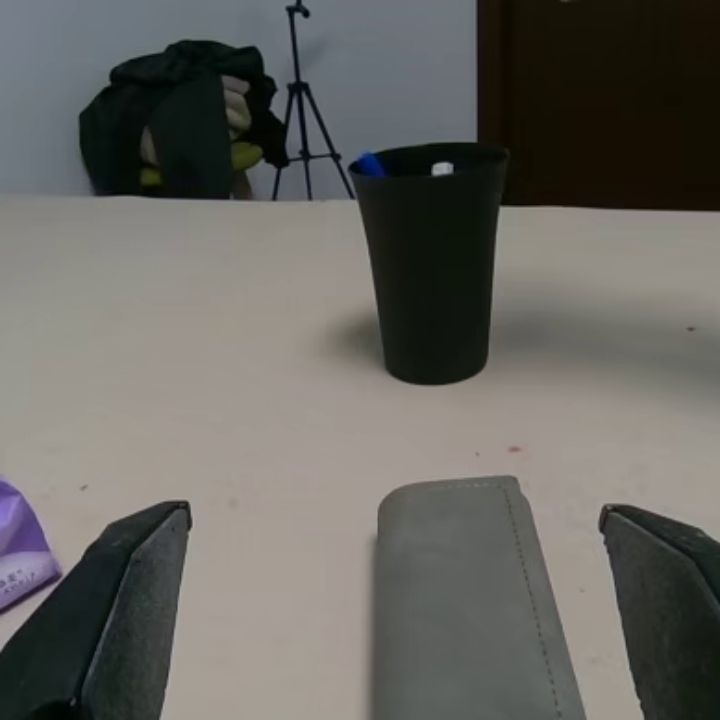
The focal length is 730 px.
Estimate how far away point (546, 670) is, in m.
0.195
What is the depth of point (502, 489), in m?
0.263
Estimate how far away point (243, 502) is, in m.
0.328
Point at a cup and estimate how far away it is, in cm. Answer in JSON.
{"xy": [430, 226], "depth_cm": 34.6}
